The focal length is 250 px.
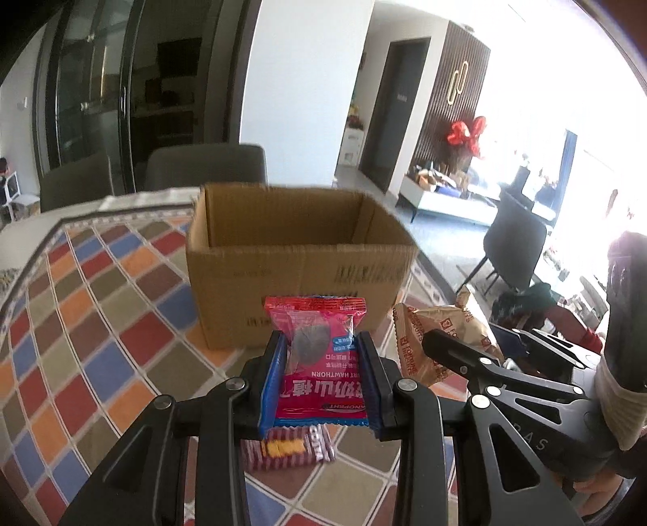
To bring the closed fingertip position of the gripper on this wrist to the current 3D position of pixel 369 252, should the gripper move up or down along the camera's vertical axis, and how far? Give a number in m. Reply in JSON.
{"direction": "up", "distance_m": 0.056}

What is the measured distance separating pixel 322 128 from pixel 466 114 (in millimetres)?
1932

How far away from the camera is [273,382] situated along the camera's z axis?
0.272 feet

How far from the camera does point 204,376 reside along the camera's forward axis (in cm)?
25.0

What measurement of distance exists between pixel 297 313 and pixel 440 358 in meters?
0.09

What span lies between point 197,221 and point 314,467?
0.919ft

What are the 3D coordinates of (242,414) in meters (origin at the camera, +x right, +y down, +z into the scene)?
(-0.024, 0.043, 0.066)

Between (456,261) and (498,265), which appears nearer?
(498,265)

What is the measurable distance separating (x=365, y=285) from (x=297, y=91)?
1285 millimetres

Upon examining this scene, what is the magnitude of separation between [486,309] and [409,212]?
135.7 cm

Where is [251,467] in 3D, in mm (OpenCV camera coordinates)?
(-67, 186, 182)

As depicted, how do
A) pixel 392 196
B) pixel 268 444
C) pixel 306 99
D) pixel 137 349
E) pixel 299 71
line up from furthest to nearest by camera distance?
pixel 392 196 > pixel 306 99 > pixel 299 71 > pixel 137 349 > pixel 268 444

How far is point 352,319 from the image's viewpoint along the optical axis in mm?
124

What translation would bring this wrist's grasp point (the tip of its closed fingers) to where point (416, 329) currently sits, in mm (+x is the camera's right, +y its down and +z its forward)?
(65, 2, 26)

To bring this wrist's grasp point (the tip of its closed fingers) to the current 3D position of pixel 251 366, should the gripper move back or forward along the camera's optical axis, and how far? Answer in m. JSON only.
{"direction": "back", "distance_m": 0.040}

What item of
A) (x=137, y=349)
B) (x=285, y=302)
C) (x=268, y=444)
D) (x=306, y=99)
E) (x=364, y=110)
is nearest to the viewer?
(x=285, y=302)

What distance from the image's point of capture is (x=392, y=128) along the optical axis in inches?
108.15

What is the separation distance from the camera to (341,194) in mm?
338

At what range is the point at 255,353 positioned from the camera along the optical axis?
11.34 inches

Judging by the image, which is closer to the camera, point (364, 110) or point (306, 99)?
point (306, 99)

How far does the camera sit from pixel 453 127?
1961 millimetres

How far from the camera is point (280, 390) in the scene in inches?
3.78

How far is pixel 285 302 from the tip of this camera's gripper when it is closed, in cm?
2.7

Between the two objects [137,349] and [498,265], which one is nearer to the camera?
[137,349]

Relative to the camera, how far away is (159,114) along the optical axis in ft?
6.95

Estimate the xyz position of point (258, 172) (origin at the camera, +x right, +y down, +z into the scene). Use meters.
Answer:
(-0.180, -0.299, 0.664)

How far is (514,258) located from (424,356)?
4.393 ft
